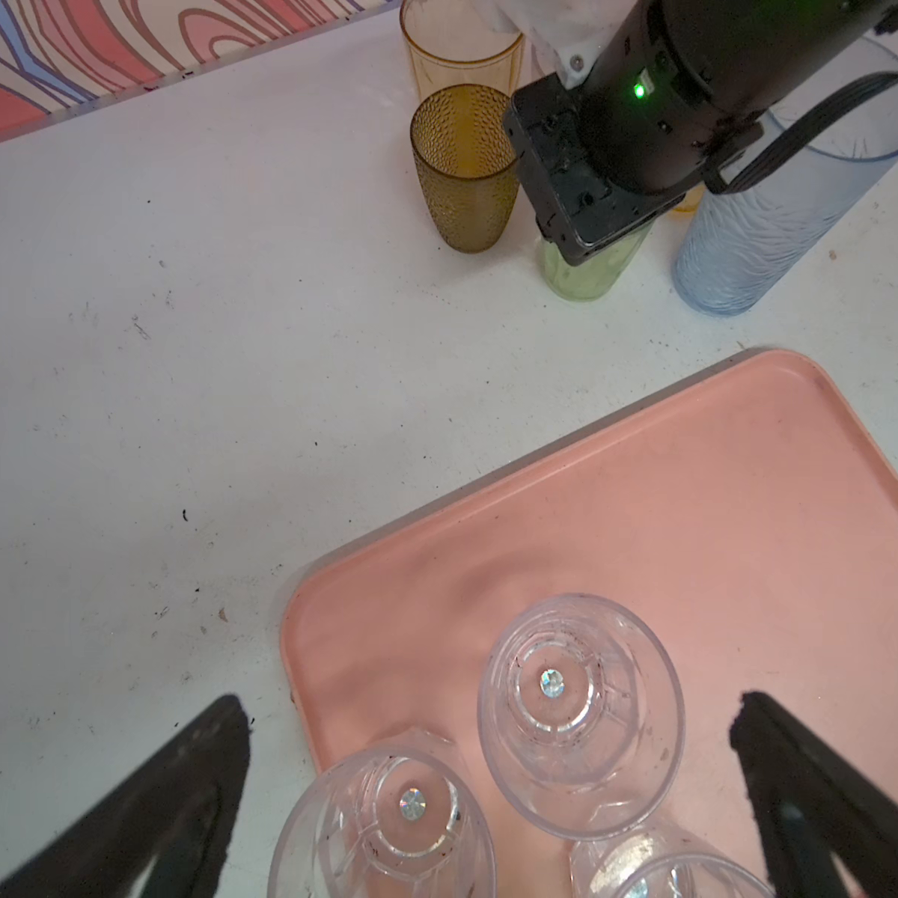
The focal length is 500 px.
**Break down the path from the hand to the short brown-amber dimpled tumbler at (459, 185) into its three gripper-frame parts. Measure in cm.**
left 1.5 centimetres; up 8.1 centimetres; forward 27.2 centimetres

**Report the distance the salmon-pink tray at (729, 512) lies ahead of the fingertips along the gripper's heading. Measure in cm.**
20.3 centimetres

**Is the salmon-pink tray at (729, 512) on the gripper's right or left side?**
right

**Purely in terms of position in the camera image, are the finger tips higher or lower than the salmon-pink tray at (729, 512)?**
lower

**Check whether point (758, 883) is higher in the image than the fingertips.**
no

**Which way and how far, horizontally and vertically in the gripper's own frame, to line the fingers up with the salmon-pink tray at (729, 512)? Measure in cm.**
right 15.4 centimetres; down 9.3 centimetres

